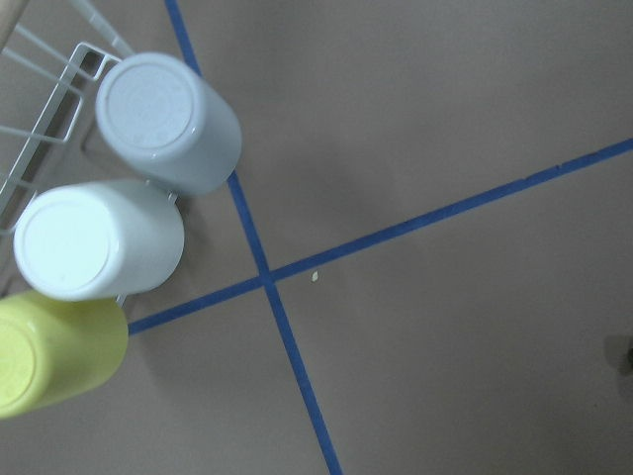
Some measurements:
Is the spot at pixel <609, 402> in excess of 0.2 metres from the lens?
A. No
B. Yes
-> B
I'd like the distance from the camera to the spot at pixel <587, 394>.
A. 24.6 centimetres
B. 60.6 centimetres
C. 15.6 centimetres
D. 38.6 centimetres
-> D
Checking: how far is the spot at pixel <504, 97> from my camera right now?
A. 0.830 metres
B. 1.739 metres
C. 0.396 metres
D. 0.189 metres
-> C
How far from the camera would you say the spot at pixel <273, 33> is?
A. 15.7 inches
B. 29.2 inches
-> A
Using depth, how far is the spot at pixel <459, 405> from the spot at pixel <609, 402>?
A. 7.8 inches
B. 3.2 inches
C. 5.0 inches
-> C
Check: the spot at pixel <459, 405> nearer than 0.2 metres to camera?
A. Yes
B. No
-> B
